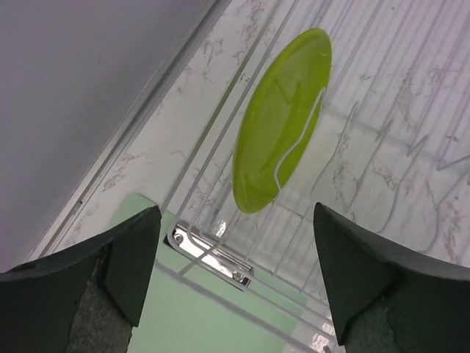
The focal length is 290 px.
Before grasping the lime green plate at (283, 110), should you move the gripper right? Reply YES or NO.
YES
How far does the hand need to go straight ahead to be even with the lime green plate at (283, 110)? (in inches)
About 3.1 inches
